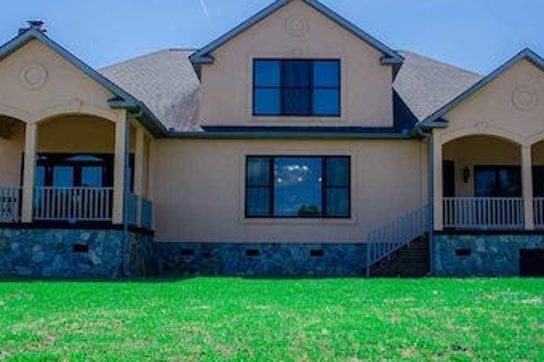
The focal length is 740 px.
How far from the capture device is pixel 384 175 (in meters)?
19.8

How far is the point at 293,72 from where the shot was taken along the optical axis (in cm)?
2032

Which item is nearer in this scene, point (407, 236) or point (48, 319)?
point (48, 319)

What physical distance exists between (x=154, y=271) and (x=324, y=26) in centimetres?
810

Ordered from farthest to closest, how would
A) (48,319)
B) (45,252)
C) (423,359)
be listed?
1. (45,252)
2. (48,319)
3. (423,359)

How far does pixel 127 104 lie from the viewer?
16991 mm

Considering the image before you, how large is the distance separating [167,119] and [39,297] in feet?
30.6

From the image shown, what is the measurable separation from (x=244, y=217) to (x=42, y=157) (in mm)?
5830

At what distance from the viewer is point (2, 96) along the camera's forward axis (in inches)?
693

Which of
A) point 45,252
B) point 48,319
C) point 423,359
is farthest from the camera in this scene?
point 45,252

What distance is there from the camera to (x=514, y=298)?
11382 mm

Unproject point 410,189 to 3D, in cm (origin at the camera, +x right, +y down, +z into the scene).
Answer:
(374, 23, 1975)

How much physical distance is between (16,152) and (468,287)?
43.8ft

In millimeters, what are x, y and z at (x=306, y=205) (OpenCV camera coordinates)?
(934, 663, 19852)

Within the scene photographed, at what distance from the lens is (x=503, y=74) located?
18550 mm

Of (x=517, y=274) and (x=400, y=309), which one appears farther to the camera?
(x=517, y=274)

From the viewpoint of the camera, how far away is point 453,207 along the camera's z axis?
1936 cm

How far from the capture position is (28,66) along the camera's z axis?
695 inches

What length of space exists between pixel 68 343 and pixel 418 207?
13254mm

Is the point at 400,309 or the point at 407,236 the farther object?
the point at 407,236

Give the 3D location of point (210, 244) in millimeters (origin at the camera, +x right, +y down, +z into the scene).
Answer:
(-1633, 1677, 19766)

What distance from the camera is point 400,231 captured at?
19355 mm

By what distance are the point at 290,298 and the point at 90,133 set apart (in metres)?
10.6
